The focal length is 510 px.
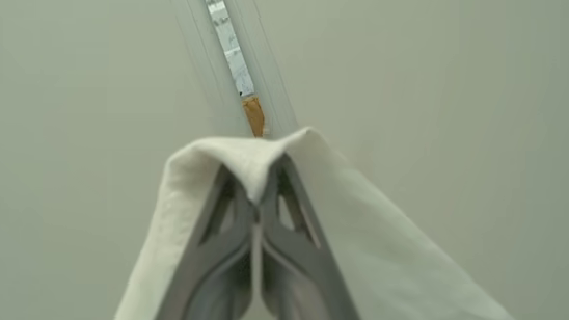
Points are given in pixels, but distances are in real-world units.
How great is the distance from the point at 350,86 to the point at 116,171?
0.288 m

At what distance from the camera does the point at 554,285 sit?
1.811ft

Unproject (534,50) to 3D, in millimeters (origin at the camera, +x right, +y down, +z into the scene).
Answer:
(254, -112, 533)

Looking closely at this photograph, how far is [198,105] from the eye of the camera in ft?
1.889

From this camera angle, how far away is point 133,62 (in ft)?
1.896

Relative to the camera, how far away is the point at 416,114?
0.553m

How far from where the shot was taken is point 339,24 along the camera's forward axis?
0.548 meters

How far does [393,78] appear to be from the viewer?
1.807 ft

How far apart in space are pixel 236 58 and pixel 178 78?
7.2cm

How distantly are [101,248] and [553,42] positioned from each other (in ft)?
1.791

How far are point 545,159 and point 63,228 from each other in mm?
543

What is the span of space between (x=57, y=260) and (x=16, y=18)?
11.80 inches

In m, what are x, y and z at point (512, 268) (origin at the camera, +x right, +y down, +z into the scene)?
(0.234, 0.111, 0.555)

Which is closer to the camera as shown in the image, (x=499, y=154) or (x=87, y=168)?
(x=499, y=154)

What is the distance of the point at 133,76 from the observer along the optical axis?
0.580 metres

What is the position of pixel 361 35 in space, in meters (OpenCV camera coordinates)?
(0.083, -0.133, 0.548)

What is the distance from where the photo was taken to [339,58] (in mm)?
553

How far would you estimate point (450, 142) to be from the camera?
1.813 feet

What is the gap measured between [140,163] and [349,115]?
9.69 inches
